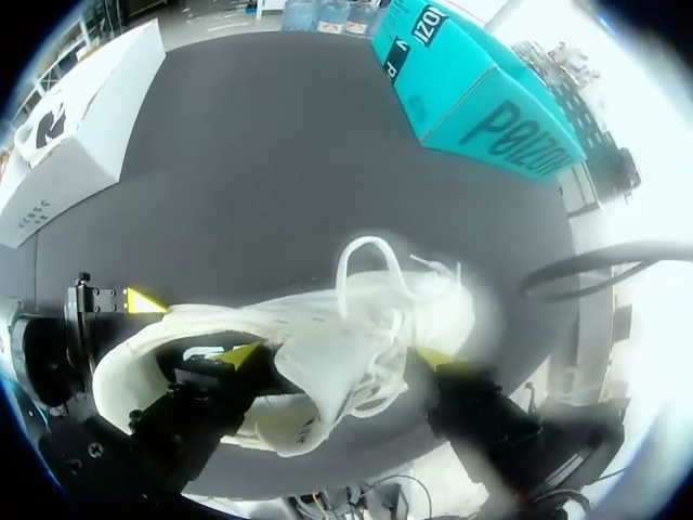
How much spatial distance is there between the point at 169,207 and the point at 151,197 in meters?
0.031

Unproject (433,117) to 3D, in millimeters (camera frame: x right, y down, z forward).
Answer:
(112, -172, 215)

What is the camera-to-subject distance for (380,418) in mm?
194

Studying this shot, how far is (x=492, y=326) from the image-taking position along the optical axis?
0.248m

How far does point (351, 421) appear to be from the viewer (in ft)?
0.611

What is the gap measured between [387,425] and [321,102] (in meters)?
0.381

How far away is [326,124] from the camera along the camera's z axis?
0.752ft

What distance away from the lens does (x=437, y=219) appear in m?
0.245

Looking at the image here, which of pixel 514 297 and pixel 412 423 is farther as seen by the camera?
pixel 514 297

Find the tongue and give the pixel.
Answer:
(343, 374)

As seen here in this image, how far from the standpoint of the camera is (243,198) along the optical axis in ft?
0.636

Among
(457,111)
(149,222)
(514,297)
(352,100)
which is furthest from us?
(514,297)

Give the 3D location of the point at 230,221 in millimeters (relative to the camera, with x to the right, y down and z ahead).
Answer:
(-99, -37, 188)

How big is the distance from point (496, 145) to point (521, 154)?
0.235 ft

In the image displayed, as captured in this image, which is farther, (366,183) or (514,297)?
(514,297)

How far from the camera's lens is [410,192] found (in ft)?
0.792

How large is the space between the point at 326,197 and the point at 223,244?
10.6 cm

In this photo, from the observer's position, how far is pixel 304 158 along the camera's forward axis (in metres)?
0.215
